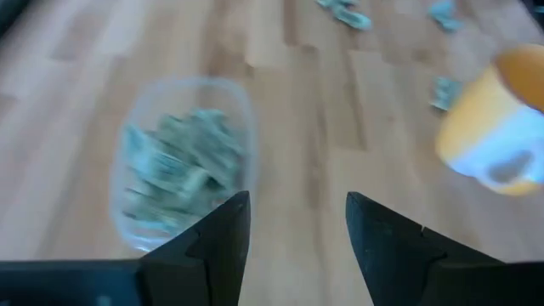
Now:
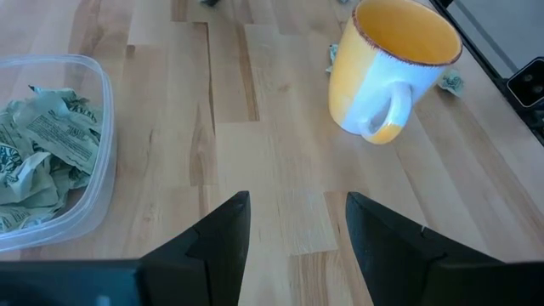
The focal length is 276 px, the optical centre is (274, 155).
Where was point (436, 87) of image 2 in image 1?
out of view
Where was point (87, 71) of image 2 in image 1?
[213, 89]
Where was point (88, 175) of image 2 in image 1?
[224, 188]
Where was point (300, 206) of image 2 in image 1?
hidden
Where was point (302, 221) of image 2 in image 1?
hidden
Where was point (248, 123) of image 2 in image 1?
[358, 151]
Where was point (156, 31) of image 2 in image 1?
[271, 53]
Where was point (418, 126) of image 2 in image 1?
hidden
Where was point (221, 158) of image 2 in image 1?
[333, 184]
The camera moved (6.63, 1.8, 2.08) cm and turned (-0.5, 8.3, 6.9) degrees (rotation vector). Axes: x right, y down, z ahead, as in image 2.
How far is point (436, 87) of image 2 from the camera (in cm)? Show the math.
In image 1: out of view, so can't triangulate
Estimated depth ≈ 33.7 cm
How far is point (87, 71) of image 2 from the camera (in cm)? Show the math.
In image 1: (213, 89)
Lens distortion: small
Without the rotation = (213, 89) rotated by (0.5, -8.3, -6.9) degrees = (161, 94)
Disparity in x = 161 − 87 = 74 px
Pixels from centre = 161 − 274 = -113 px
Depth = (focal length × move right − pixels from centre × move ahead) ÷ disparity = (276 × 6.63 − (-113) × 2.08) ÷ 74 = (1829.88 − (-235.04)) ÷ 74 = 2064.92 ÷ 74 = 27.9 cm
